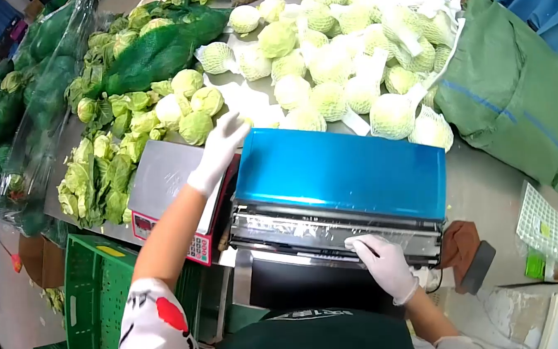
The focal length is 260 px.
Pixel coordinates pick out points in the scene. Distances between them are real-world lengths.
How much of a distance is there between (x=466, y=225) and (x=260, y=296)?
0.631 metres

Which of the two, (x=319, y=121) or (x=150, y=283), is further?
(x=319, y=121)

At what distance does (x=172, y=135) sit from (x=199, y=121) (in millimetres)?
176

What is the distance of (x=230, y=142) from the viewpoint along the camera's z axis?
0.452 meters

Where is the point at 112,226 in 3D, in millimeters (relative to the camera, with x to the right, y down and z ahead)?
(-623, 176, 786)

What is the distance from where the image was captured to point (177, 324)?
252 mm

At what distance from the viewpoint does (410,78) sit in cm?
65.6

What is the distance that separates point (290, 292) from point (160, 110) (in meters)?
0.677

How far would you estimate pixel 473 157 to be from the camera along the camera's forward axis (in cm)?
66.2

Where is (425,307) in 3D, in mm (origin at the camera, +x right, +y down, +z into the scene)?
(240, 215, 325)

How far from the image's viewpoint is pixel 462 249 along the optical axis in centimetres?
58.7

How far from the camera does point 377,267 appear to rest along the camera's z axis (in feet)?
1.170

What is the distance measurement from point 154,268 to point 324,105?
1.883 feet

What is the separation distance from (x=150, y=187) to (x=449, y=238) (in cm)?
88.9

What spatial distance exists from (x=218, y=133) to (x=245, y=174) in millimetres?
146

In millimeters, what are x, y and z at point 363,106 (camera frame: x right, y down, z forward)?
(241, -200, 691)

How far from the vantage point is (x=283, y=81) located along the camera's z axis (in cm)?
73.6

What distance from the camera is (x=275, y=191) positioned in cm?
57.0

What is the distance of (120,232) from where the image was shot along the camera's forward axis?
2.586 ft
